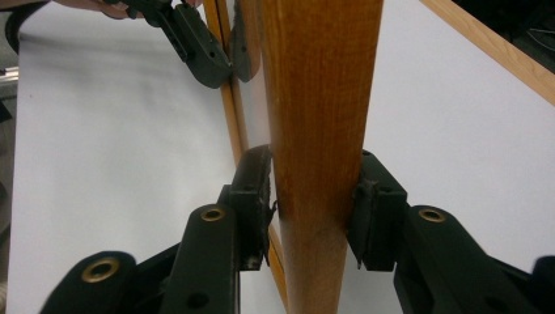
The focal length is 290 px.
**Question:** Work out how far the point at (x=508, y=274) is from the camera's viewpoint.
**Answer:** 6.1 cm.

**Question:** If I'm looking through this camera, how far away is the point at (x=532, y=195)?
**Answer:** 23.8 cm.

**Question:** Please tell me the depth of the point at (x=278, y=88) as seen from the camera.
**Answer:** 6.2 cm.

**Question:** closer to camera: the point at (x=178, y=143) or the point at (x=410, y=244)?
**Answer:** The point at (x=410, y=244).

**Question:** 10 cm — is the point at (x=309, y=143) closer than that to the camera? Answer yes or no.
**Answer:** Yes.

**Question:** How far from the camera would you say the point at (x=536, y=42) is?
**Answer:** 151.3 cm.

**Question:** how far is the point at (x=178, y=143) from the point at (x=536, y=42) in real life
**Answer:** 203.0 cm.

